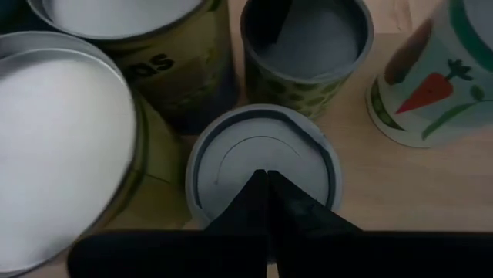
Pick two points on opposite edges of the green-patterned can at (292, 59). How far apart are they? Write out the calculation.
Actual size: about 5.7 cm
Opposite edges: (245, 59), (363, 59)
Size in the image = 363 - 245 = 118 px
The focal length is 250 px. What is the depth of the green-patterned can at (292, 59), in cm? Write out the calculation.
Depth = focal length * actual size / size in the image = 250 * 5.7 / 118 = 12.1 cm
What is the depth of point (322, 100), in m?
0.136
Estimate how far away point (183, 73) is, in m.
0.101
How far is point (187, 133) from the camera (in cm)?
16.2
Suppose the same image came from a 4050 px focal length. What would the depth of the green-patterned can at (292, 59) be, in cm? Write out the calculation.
Depth = focal length * actual size / size in the image = 4050 * 5.7 / 118 = 195.6 cm
